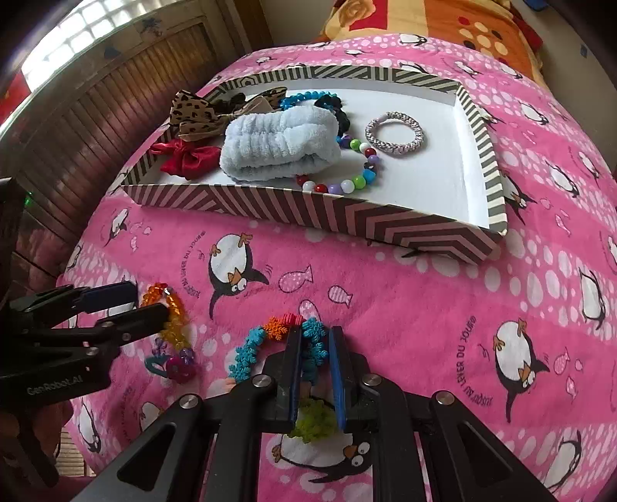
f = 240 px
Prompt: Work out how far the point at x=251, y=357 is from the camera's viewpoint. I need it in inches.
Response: 4.8 inches

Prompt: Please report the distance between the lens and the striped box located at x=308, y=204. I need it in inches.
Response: 4.9 inches

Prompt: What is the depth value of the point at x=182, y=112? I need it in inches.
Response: 7.1 inches

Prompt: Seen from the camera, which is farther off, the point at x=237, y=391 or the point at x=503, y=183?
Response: The point at x=503, y=183

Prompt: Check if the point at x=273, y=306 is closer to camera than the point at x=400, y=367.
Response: No

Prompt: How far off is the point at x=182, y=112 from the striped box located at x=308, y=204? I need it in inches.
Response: 7.7 inches

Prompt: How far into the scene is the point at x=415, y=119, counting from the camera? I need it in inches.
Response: 7.3 inches

